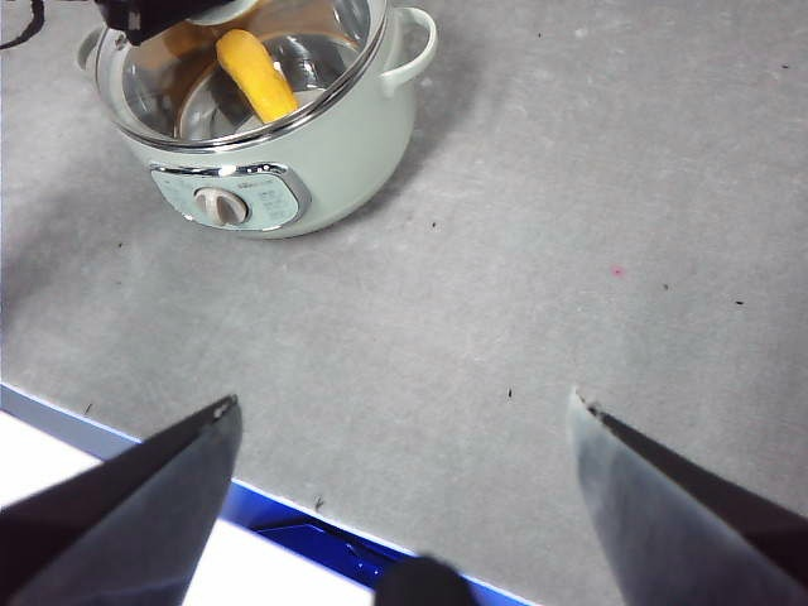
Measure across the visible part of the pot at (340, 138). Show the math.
True span ≈ 23.6 cm
Edges: (111, 119), (413, 119)
Apparent span = 413 - 111 = 302 px
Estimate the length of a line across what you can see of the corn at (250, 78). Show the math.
True span ≈ 3.7 cm
Edges: (238, 87), (273, 63)
Apparent span = √((273 - 238)² + (87 - 63)²) = 42 px
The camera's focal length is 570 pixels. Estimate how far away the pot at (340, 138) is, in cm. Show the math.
Distance from the camera = focal length × true span / apparent span = 570 × 23.6 / 302 = 44.5 cm
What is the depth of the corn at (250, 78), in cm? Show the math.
Distance from the camera = focal length × true span / apparent span = 570 × 3.7 / 42 = 50.2 cm
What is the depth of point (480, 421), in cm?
42.4
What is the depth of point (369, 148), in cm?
45.5
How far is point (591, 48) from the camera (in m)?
0.56
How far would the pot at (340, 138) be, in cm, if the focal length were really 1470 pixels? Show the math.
Distance from the camera = focal length × true span / apparent span = 1470 × 23.6 / 302 = 114.9 cm
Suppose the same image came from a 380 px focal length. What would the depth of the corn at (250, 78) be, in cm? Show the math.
Distance from the camera = focal length × true span / apparent span = 380 × 3.7 / 42 = 33.5 cm
